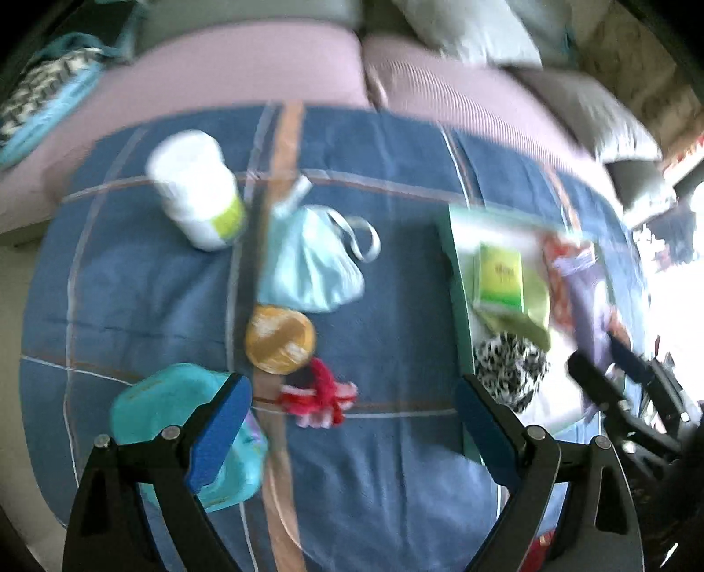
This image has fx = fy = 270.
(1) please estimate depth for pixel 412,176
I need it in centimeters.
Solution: 26.8 centimeters.
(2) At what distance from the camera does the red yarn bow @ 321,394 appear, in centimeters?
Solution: About 17.6 centimeters from the camera.
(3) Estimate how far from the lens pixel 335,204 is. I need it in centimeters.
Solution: Approximately 24.3 centimeters.
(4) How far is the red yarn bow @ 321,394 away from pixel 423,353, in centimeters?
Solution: They're about 9.3 centimeters apart.
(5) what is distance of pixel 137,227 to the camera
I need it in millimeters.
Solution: Roughly 205 millimeters.
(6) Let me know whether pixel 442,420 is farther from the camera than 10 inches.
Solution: no
